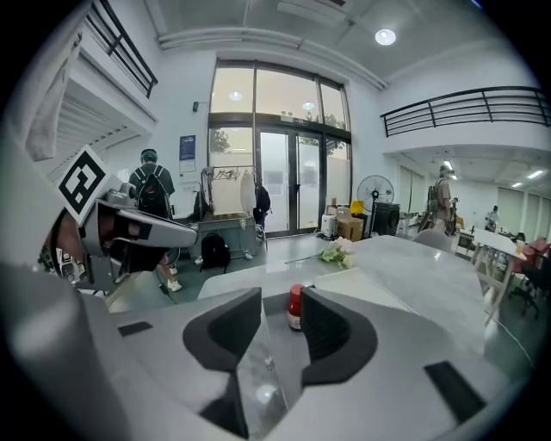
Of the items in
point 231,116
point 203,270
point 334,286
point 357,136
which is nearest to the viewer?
point 334,286

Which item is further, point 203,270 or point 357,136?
point 357,136

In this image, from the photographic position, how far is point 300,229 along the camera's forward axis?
10.448 ft

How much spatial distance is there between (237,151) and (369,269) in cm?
280.9

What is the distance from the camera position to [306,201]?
306.2 centimetres

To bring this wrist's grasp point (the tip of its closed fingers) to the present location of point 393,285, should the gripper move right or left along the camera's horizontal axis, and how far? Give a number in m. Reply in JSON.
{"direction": "right", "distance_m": 0.385}

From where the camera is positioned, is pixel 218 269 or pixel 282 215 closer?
pixel 218 269

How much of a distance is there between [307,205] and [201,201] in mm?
2284

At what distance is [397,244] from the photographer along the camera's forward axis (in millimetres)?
630

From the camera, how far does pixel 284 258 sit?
214.0cm

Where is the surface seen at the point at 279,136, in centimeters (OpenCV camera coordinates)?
(1.9, -189.6, 251.5)

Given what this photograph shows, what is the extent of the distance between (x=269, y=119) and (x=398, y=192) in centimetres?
493.6

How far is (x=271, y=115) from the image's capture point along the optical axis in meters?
2.31

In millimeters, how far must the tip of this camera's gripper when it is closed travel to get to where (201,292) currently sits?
373

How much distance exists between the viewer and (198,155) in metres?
1.95

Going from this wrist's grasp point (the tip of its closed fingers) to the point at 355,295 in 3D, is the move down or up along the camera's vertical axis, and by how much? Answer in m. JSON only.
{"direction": "down", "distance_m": 0.098}

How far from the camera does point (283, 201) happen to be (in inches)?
113.99

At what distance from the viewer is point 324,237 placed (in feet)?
9.57

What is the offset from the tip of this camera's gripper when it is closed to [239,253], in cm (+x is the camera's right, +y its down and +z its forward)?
(-65.5, 45.8, 203.8)

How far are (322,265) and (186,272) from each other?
1987 millimetres

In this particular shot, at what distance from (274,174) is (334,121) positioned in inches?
93.59

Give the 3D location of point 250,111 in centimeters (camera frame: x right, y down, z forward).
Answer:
(-60.0, -237.3, 221.5)

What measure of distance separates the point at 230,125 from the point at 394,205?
4.24 m

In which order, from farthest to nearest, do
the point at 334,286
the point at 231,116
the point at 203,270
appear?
the point at 231,116, the point at 203,270, the point at 334,286

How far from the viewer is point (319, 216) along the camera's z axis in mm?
3235

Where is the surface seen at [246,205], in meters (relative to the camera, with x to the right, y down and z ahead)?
(-0.570, -0.329, 2.277)

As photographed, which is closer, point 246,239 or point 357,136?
point 246,239
